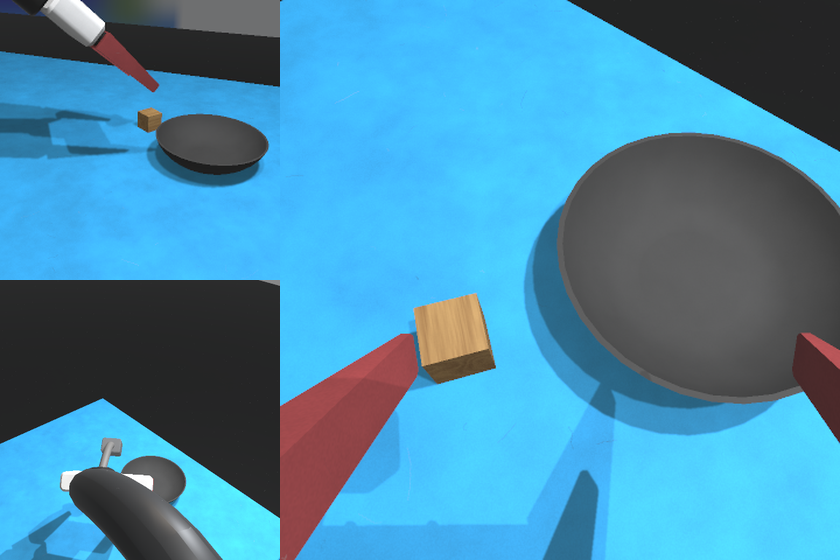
the depth at the bowl near (711, 265) in centimeters? Digits only.
27.1
Checking: how far is the block near (453, 338) from pixel (621, 390) in centimeters? Digits only.
9.2
Can you tell how far pixel (496, 8) is from the camera in centimeters? Digits only.
39.8
What distance separates the block near (453, 338) from the camera in centimeters? Digits only.
21.9
Between pixel (465, 139) and pixel (621, 390), which is further from where the shot was taken?
pixel (465, 139)
Could you estimate how far pixel (828, 451) is from the camera in centimeters? Digits only.
22.3
Kindly provide the distance between the bowl near (711, 265) and pixel (732, 59). (in centimeters) Digits only.
140.6
